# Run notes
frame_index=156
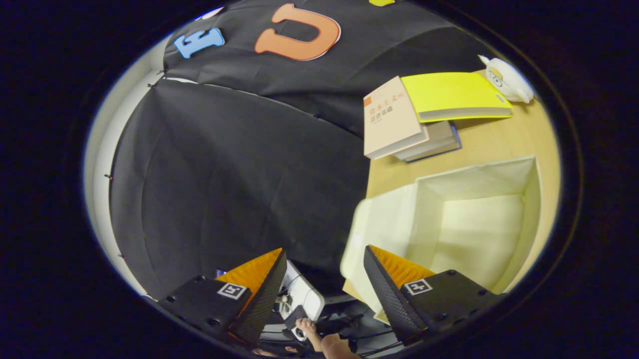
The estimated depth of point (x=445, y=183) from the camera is 186 mm.
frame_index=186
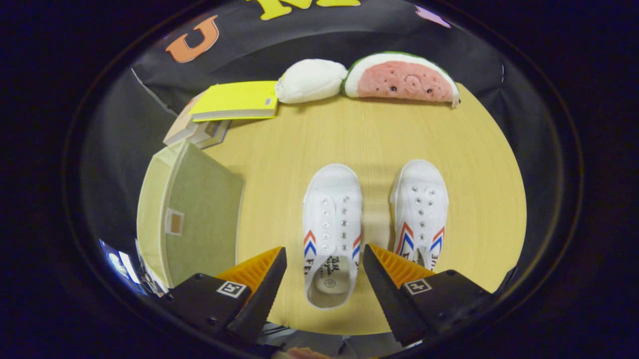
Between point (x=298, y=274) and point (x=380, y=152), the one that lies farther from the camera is point (x=380, y=152).
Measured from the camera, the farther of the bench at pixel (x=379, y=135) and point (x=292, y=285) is the bench at pixel (x=379, y=135).
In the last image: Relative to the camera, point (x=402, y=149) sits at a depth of 261 mm.
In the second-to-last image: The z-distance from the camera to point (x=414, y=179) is 370 mm.
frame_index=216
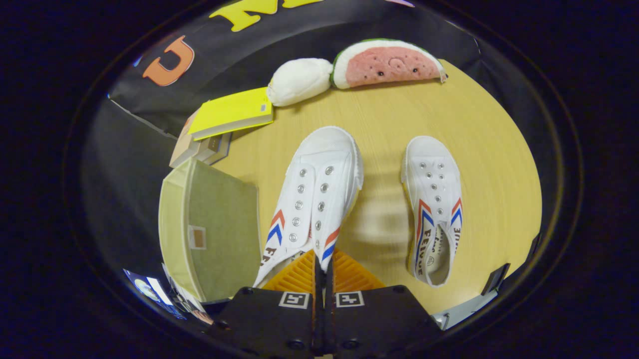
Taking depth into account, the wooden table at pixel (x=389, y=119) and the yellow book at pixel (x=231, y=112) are 397 mm apart.
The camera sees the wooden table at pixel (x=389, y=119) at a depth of 281 mm.
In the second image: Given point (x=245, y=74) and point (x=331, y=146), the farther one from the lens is point (x=245, y=74).
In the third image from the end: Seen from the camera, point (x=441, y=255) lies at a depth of 216 mm.
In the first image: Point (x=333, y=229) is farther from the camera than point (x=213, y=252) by 251 mm.
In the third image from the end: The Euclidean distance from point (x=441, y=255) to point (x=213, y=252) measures 823 mm.
